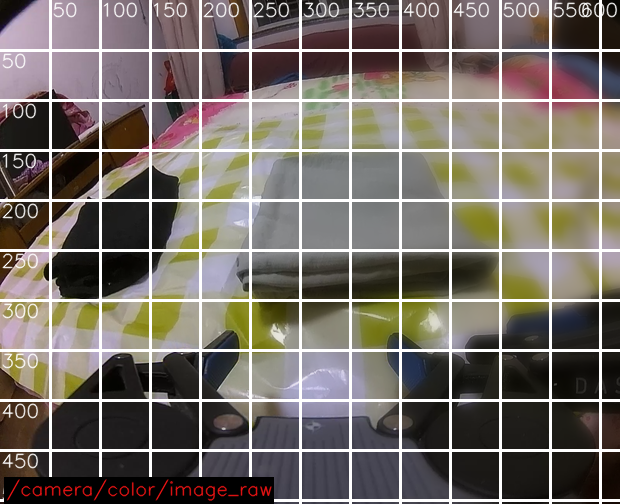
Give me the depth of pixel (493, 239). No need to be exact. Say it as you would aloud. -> two hundred forty-seven millimetres
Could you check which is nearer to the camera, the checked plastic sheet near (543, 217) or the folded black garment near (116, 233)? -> the checked plastic sheet
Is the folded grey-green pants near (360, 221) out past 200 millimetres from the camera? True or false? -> true
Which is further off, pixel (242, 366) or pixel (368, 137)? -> pixel (368, 137)
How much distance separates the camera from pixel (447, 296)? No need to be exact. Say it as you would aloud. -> one hundred ninety-four millimetres
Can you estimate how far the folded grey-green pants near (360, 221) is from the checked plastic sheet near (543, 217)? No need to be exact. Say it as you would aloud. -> two hundred thirty-one millimetres
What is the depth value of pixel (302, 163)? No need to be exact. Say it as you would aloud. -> three hundred thirty-one millimetres
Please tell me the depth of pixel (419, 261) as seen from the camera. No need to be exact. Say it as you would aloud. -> one hundred eighty-nine millimetres
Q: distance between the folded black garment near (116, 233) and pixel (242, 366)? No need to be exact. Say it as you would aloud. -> two hundred seventy-four millimetres
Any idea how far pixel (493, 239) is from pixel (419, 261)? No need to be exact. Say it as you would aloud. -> one hundred twenty-four millimetres
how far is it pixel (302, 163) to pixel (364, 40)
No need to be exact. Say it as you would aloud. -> two thousand ninety-nine millimetres
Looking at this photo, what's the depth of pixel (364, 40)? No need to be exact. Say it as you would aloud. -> one thousand six hundred forty-nine millimetres
